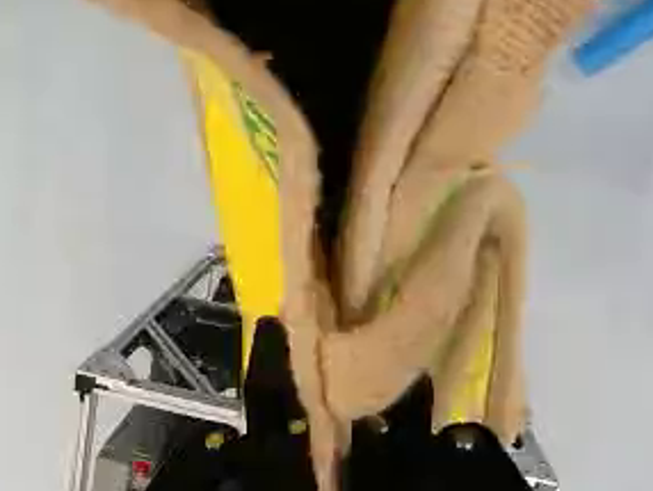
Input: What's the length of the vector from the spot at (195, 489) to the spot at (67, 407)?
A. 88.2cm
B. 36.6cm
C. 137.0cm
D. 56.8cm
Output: C. 137.0cm
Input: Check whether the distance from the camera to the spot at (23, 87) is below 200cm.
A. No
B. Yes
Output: B. Yes
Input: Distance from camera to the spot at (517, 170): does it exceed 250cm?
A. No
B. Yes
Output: A. No
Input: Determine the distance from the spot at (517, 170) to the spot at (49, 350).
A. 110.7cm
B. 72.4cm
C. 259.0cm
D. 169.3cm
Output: A. 110.7cm
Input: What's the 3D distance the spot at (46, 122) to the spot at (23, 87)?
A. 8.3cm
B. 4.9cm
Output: A. 8.3cm
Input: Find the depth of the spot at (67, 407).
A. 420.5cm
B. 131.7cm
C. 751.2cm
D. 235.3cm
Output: B. 131.7cm
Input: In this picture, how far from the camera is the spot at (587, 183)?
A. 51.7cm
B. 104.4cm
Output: B. 104.4cm
